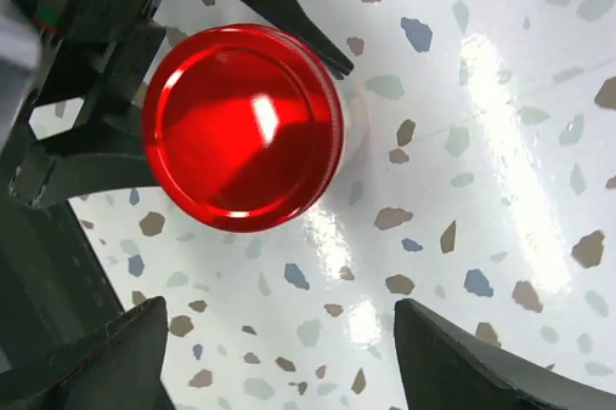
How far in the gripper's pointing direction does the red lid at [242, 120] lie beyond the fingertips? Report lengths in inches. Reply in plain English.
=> Along where the gripper points, the separation between its tips and the red lid at [242, 120] is 1.6 in.
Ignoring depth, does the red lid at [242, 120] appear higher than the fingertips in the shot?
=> Yes.
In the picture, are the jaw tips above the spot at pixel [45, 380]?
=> Yes.
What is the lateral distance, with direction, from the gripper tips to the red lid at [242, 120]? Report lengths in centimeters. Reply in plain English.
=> Lining my fingers up with the red lid at [242, 120] takes a sideways move of 1.1 cm left.
